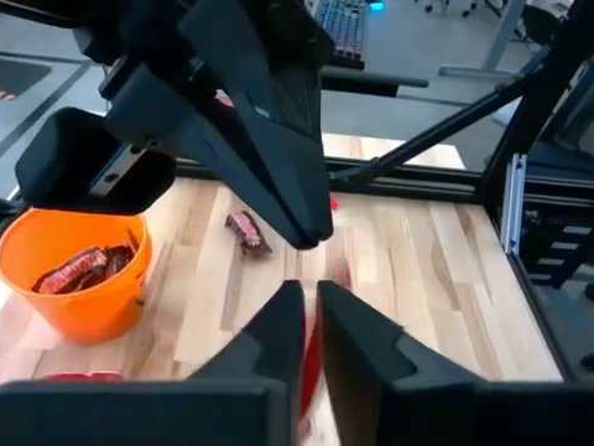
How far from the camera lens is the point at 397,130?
98.30 inches

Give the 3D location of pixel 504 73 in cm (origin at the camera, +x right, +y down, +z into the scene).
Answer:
(163.5, -118.0, 325.5)

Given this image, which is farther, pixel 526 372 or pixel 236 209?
pixel 236 209

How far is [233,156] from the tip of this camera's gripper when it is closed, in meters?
0.051

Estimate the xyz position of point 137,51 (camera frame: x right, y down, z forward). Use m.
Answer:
(-0.056, -0.060, 0.138)

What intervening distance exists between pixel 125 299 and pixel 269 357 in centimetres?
39.2

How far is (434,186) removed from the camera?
705 millimetres

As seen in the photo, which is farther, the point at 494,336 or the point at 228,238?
the point at 228,238

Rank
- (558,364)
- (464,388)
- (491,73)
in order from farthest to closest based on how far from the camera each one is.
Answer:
(491,73)
(558,364)
(464,388)

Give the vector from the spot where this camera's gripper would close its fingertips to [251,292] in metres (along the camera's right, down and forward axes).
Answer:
(-0.063, 0.070, 0.407)

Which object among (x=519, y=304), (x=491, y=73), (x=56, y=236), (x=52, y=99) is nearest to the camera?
(x=56, y=236)

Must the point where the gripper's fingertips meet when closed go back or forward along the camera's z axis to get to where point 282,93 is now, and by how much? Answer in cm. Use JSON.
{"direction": "forward", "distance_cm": 2.1}

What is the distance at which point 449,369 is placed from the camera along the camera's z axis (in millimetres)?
63

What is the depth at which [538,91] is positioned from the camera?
0.560m

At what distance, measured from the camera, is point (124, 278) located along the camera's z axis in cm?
38.5

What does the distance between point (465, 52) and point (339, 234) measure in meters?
3.515

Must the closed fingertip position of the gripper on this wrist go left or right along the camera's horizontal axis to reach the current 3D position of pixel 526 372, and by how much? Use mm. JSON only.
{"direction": "right", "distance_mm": 263}

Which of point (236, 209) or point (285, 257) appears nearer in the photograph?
point (285, 257)

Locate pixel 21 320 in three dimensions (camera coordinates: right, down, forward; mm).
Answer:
(-324, 114, 449)

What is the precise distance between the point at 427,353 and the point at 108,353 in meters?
0.452

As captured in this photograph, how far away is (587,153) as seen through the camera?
1.396 metres

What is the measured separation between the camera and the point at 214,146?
13.0 cm

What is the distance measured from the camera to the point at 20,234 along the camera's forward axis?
1.345ft

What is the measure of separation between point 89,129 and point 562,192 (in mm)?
806

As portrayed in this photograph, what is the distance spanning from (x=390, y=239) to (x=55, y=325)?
45.6 cm

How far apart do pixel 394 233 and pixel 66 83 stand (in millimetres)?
2776

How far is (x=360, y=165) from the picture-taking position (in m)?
0.714
